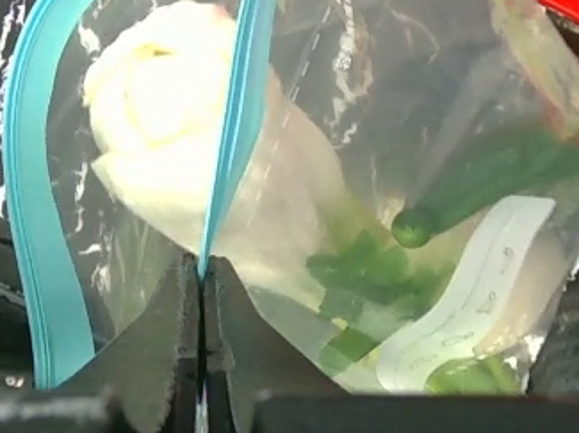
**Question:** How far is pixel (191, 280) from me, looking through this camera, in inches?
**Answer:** Close to 5in.

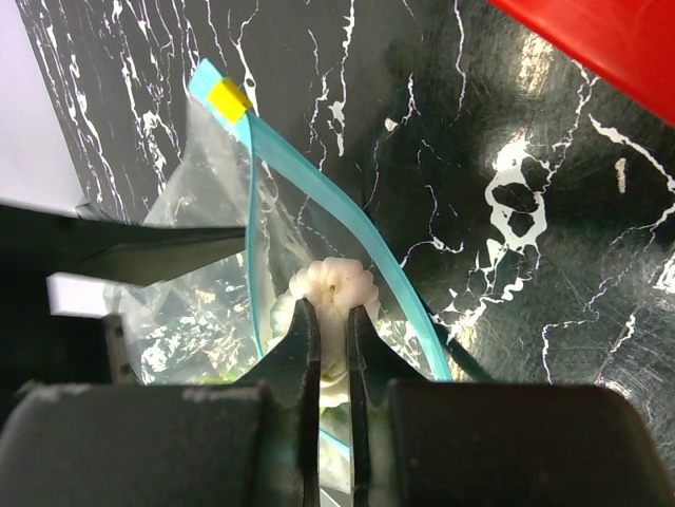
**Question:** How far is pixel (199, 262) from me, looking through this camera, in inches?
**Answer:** Close to 8in.

